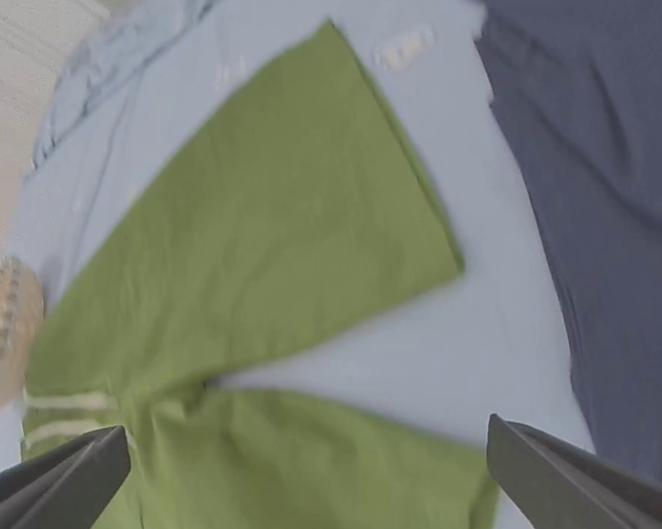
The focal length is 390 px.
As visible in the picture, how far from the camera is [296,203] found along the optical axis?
10.44 inches

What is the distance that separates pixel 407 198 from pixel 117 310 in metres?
0.280

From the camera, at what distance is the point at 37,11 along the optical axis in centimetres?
97.9

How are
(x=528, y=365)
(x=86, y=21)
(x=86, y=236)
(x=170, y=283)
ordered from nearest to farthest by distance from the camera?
(x=528, y=365) → (x=170, y=283) → (x=86, y=236) → (x=86, y=21)

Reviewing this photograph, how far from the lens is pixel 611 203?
0.155 m

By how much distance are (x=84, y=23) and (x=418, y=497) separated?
1.617m

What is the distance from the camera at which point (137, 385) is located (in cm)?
28.3

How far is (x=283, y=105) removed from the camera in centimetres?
31.1

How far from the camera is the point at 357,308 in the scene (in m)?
0.213

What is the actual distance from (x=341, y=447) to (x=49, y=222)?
31.13 inches

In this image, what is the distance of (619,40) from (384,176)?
154 millimetres

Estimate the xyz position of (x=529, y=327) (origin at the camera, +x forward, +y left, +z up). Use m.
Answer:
(0.166, -0.090, -0.029)

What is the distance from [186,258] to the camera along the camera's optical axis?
306mm

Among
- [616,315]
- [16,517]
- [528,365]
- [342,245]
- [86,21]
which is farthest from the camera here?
[86,21]

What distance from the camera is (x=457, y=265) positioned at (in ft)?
0.622

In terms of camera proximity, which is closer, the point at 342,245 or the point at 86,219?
the point at 342,245

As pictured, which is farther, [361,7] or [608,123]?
[361,7]

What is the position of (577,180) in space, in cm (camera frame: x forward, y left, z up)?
(16.8, -11.9, 3.9)

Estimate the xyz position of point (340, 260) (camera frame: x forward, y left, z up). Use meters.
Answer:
(0.228, -0.005, 0.002)

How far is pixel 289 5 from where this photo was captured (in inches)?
15.00

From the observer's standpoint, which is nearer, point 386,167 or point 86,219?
point 386,167

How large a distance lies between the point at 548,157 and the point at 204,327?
236 millimetres

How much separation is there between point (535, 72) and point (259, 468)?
0.272 metres
